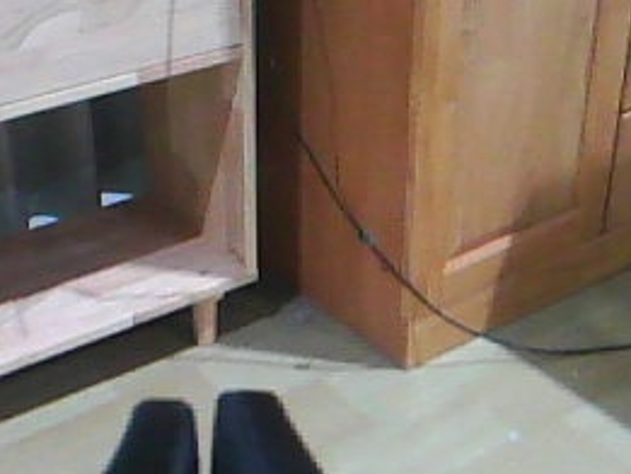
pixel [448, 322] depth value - 171 cm
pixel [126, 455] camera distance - 10 cm
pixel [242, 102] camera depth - 157 cm
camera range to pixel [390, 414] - 161 cm
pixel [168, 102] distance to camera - 172 cm
